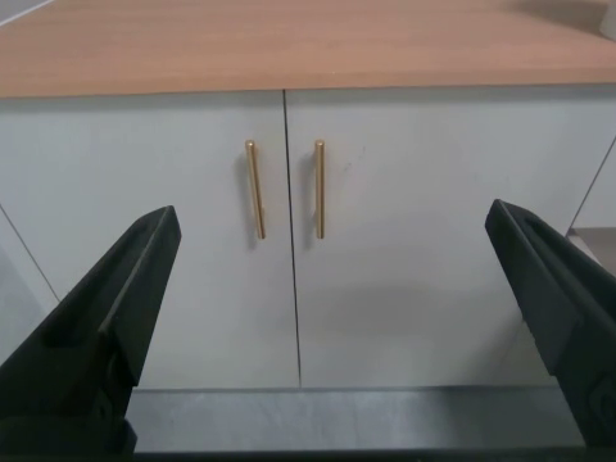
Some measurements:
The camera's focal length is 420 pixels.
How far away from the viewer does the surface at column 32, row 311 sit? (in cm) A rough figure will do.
It's roughly 64 cm from the lens.
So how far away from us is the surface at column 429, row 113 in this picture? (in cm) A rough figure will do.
The camera is 45 cm from the surface at column 429, row 113.
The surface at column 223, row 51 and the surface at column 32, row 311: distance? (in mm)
Roughly 499 mm.
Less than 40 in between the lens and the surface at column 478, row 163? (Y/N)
Y
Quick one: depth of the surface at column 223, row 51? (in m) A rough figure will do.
0.46 m from the camera.
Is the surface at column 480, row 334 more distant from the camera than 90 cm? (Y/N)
N
